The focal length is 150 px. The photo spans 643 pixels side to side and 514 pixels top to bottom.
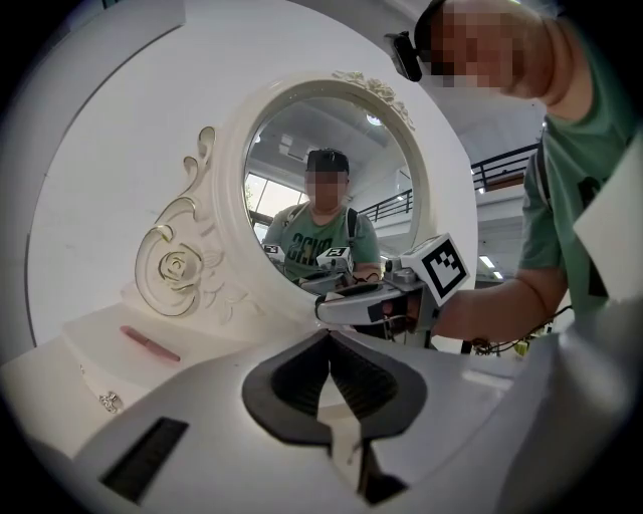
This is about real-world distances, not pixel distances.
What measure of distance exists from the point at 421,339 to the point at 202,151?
0.43 meters

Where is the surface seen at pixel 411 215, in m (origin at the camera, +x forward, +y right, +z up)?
(0.390, 0.254, 0.118)

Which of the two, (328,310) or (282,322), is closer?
(328,310)

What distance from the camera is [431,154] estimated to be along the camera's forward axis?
0.43 m

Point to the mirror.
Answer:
(332,181)

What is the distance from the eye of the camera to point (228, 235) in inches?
7.76

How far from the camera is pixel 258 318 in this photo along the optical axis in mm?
221

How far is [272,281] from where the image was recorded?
229mm

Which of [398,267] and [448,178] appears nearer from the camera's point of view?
[398,267]

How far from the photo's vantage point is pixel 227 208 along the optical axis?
0.637 ft

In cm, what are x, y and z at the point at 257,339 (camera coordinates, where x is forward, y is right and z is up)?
(21.9, -10.6, -13.7)

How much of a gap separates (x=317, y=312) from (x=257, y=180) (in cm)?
23.9

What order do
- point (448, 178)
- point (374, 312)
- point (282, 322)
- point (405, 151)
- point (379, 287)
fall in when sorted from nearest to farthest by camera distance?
point (374, 312) → point (379, 287) → point (282, 322) → point (405, 151) → point (448, 178)

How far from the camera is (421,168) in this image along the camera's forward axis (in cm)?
38.7

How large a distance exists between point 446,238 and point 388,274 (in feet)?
0.32

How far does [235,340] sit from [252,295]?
0.263ft

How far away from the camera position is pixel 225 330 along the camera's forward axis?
200mm

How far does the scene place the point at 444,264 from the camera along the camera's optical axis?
0.16 metres
